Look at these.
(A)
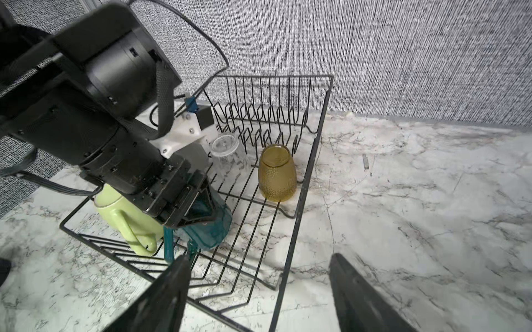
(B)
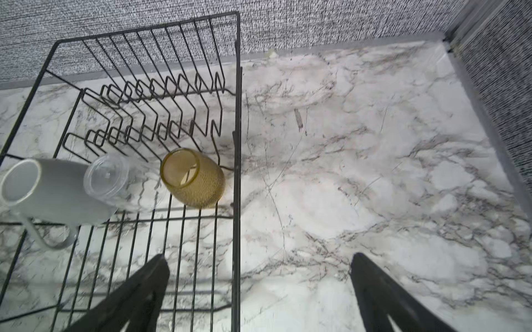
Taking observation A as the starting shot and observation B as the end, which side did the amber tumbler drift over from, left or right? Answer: right
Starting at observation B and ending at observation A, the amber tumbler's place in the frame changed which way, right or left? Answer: right
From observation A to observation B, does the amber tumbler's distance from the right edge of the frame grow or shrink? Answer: grow
